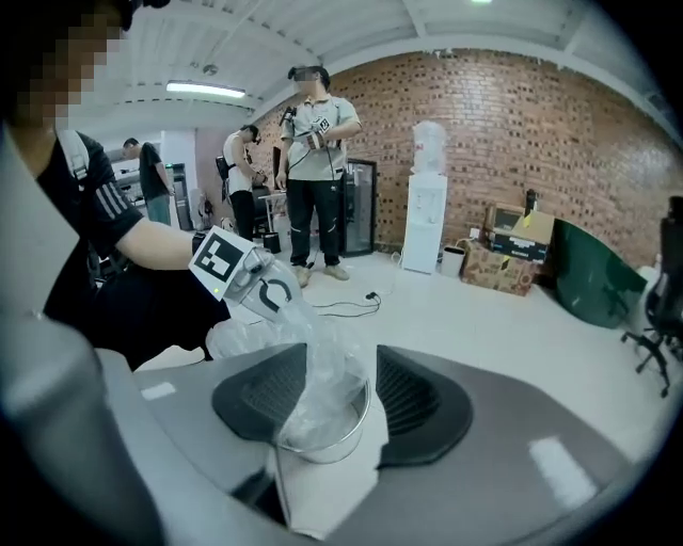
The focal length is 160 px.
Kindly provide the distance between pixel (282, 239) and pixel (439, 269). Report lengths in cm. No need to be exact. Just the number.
201
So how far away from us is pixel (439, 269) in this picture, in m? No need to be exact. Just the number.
1.44
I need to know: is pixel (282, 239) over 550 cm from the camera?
no
